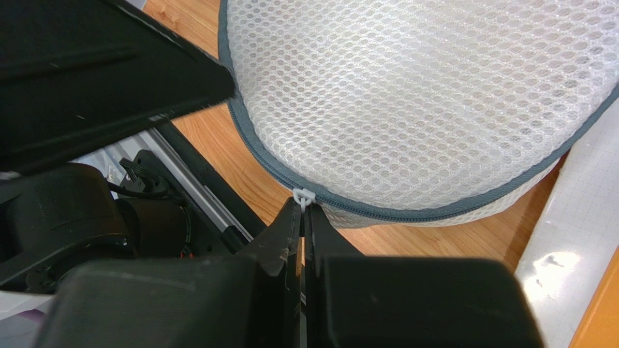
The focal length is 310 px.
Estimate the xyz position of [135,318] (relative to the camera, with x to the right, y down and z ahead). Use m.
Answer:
(-0.017, 0.015, 0.031)

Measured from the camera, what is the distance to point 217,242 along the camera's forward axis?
299 mm

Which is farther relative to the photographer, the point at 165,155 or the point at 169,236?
the point at 165,155

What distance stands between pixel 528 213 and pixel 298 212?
0.534ft

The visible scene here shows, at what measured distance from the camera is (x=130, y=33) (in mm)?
93

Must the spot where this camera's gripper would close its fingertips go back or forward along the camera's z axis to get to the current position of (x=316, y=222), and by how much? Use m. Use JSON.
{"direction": "back", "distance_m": 0.037}

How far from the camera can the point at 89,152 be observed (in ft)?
0.291

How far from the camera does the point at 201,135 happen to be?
1.074 ft

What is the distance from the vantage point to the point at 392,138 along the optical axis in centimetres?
12.4

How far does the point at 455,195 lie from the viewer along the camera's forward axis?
11.3 cm

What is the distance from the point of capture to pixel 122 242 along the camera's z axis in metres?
0.218

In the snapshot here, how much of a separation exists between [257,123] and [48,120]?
0.074 meters

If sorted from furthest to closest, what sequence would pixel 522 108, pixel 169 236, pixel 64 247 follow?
1. pixel 169 236
2. pixel 64 247
3. pixel 522 108

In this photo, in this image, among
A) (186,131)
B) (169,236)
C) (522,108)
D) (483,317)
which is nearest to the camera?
(483,317)

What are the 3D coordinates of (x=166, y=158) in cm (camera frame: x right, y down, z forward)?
(-15.5, -1.6, 34.6)

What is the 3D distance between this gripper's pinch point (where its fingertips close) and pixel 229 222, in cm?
17.5

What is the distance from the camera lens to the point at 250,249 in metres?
0.088

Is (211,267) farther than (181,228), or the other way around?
(181,228)

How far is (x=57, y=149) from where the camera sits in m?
0.084

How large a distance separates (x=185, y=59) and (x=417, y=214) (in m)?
0.099

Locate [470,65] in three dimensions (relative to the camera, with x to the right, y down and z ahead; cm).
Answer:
(6.3, -4.1, 11.8)

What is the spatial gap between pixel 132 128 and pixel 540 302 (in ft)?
0.743

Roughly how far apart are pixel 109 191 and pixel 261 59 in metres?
0.174

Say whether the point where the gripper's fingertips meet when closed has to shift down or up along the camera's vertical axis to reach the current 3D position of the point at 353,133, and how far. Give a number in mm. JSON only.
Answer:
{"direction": "up", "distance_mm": 33}

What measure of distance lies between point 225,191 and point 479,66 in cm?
25.0

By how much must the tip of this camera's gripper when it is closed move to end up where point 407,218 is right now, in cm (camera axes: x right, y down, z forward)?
(3.9, 0.0, -3.1)

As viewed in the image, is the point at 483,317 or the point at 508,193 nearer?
the point at 483,317
